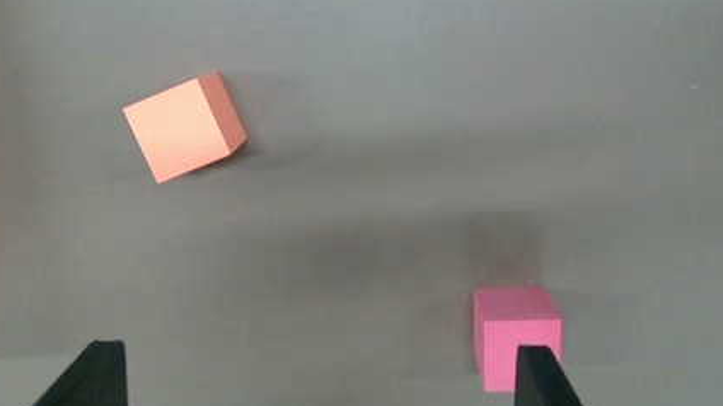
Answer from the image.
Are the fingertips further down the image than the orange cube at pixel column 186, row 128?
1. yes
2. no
1
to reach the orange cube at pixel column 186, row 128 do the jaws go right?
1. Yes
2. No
2
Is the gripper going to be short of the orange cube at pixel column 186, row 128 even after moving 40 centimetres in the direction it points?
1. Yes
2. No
2
